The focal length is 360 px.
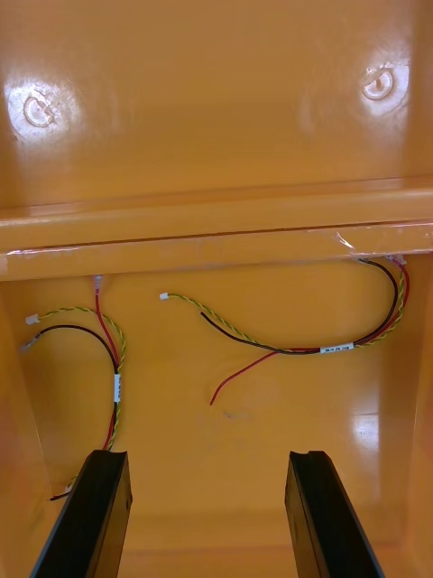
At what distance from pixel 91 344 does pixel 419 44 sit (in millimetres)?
284

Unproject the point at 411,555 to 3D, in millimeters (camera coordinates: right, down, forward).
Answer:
(173, 227, 301)

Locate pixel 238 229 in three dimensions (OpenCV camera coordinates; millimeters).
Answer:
(15, -29, 174)

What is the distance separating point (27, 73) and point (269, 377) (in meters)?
0.26

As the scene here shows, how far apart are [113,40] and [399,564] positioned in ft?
1.47

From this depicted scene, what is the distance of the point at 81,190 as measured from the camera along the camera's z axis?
0.23 m

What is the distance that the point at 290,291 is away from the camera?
249 millimetres

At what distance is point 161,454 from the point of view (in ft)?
0.94

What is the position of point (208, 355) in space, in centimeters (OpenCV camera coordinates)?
(0.0, 4.9, 26.3)

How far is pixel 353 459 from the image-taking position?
0.944 ft

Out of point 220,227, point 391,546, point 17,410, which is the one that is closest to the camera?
point 220,227

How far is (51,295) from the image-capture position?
251mm

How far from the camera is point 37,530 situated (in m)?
0.28

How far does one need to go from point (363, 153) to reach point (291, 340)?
134 millimetres

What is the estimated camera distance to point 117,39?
20.8cm

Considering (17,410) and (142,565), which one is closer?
(17,410)

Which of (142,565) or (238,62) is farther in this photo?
(142,565)

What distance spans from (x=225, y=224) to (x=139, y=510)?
26.8 centimetres

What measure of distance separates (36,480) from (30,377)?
87 millimetres

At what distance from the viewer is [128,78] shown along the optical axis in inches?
8.39

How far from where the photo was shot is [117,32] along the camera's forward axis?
207mm

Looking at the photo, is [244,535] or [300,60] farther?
[244,535]

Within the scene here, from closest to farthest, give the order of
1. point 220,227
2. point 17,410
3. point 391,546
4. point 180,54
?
point 220,227
point 180,54
point 17,410
point 391,546
